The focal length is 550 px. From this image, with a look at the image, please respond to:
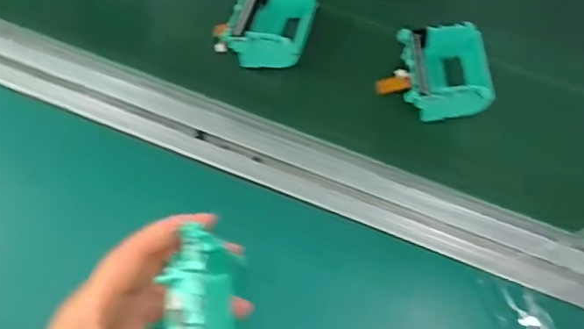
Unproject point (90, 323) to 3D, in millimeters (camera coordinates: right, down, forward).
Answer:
(-99, 78, 266)

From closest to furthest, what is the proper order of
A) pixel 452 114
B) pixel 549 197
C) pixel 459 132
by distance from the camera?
pixel 452 114, pixel 549 197, pixel 459 132

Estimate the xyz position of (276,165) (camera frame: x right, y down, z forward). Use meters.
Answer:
(-0.013, 0.001, 0.447)

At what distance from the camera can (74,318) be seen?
0.267 m

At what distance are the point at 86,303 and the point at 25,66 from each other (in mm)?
280

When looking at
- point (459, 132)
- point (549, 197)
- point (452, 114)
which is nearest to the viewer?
point (452, 114)

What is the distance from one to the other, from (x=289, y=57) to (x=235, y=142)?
0.269 ft

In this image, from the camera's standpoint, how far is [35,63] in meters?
0.461

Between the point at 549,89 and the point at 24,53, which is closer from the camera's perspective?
the point at 24,53

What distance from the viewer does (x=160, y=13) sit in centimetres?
51.9

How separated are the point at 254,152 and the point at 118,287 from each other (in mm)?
197

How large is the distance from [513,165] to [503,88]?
0.104m

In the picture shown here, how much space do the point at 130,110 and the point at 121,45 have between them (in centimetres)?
5.5

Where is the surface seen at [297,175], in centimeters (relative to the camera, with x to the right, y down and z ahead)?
(0.4, 0.9, 45.3)

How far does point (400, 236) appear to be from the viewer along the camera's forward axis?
441mm

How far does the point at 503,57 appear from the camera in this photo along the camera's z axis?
29.05 inches

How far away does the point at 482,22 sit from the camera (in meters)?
0.747

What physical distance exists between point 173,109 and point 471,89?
0.767 ft

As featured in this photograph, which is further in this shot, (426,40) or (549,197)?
(549,197)

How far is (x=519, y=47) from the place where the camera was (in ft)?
2.377

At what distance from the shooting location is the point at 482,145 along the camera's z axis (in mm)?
734

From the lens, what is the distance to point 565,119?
0.683 m

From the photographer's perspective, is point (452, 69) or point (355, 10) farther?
point (355, 10)
